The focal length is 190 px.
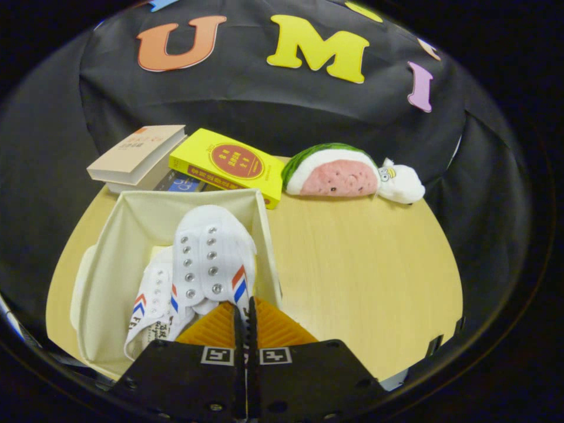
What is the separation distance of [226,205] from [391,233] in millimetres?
435

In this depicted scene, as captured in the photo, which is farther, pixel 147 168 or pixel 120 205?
pixel 147 168

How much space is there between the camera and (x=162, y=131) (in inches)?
15.92

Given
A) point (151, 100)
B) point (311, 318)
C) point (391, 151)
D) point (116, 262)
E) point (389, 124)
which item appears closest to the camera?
point (116, 262)

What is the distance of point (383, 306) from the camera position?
0.937 feet

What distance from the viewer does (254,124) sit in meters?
0.578

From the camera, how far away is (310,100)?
0.526 metres

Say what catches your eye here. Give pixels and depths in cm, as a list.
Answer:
- small white toy (401,182): 49.6 cm
- box (116,247): 16.4 cm
- table (356,264): 36.0 cm
- plush watermelon (334,171): 41.8 cm

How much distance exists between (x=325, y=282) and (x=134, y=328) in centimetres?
31.8

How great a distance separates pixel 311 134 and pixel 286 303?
0.606 metres

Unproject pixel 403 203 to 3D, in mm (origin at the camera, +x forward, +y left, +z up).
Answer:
(539, -412, 33)

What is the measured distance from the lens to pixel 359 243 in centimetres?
40.6

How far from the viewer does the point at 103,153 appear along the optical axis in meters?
0.492

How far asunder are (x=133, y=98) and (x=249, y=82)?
1.382 feet

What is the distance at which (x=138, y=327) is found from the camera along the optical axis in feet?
0.429

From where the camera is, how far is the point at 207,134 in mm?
430

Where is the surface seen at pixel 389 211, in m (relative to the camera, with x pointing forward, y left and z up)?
(0.517, -0.336, 0.003)

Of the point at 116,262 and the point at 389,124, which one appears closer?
the point at 116,262
